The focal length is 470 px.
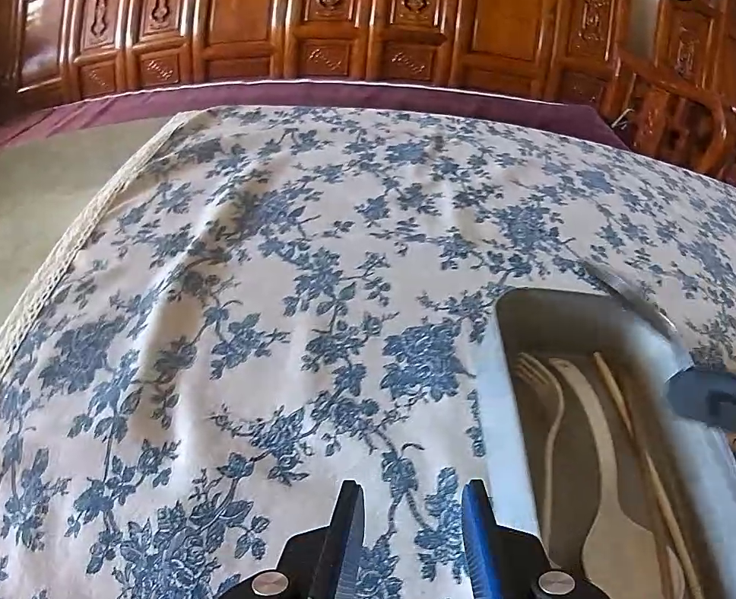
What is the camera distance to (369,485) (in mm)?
219

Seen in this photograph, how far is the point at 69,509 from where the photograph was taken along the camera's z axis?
19.5cm

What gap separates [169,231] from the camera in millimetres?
383

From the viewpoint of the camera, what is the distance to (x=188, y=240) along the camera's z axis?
0.369 metres

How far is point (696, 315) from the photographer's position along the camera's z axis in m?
0.342

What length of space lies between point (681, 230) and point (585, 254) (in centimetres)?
19.3

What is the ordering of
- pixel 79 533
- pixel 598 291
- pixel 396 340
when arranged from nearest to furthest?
pixel 79 533 → pixel 396 340 → pixel 598 291

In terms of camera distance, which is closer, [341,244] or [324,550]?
[324,550]

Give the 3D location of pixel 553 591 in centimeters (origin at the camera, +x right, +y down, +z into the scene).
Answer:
(3.2, 5.0, 6.5)

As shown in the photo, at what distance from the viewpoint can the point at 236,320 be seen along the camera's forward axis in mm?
304

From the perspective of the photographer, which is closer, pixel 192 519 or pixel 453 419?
pixel 192 519

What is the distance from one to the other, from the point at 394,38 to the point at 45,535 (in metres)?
1.275

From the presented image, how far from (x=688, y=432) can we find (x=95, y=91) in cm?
160.6

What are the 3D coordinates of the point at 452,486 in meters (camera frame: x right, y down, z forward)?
(0.042, 0.094, 0.219)

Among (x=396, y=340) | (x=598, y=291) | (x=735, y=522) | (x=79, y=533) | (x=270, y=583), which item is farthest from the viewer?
(x=598, y=291)

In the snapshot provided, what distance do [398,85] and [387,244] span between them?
914mm

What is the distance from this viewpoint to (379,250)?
0.364 meters

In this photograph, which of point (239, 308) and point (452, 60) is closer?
point (239, 308)

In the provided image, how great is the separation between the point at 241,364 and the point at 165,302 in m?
0.081

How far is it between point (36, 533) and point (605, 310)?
1.173ft

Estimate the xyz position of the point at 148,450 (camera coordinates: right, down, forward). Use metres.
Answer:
(-0.122, 0.077, 0.226)

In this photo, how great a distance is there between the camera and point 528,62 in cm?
112.8

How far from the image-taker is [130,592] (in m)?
0.168
